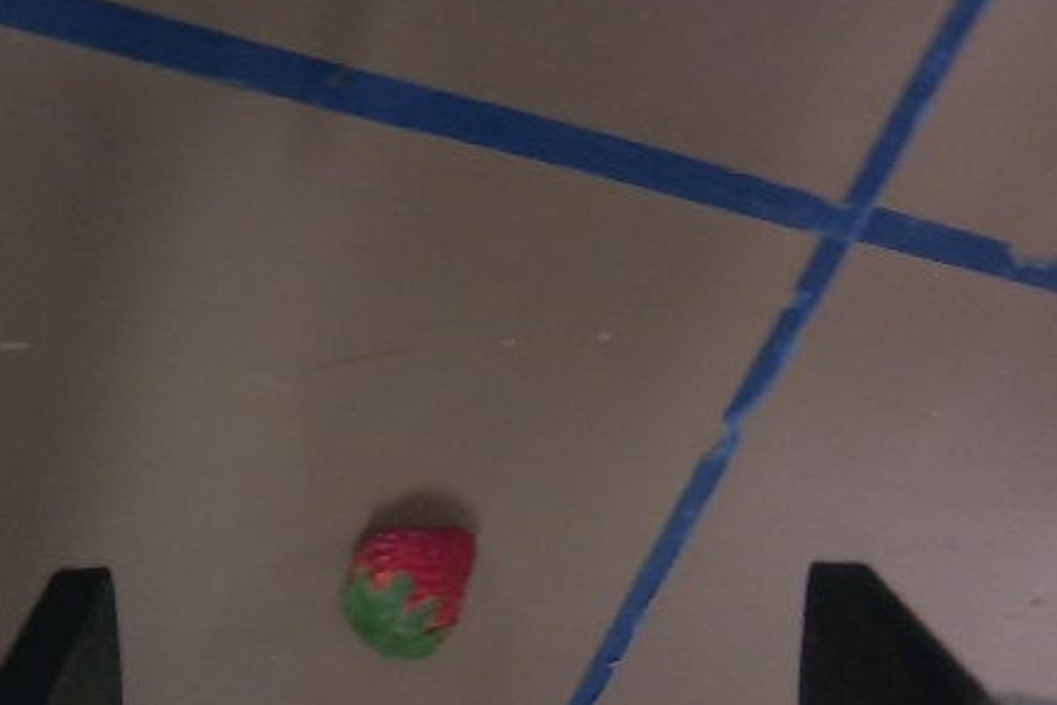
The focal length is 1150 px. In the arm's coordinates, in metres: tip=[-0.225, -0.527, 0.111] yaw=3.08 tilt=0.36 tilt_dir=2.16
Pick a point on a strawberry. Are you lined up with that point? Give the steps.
Strawberry: pixel (407, 581)
Spot straight below the gripper: (320, 255)
Gap right in the image ≈ 0.018 m
Gap up in the image ≈ -0.096 m
Image right, in the arm's axes = (cos(yaw), sin(yaw)) = (cos(3.08), sin(3.08)) = (-0.998, 0.062)
Image up, in the arm's axes = (-sin(yaw), cos(yaw)) = (-0.062, -0.998)
Move = gap right × image right + gap up × image up = 0.018 × (-0.998, 0.062) + (-0.096) × (-0.062, -0.998) = (-0.012, 0.097) m
Goal = tip + move = (-0.225, -0.527) + (-0.012, 0.097) = (-0.237, -0.430) m
Length of the move = √((-0.012)² + 0.097²) = 0.098 m
Lined up (within 0.02 m)? 0.098 ≥ 0.02, so no
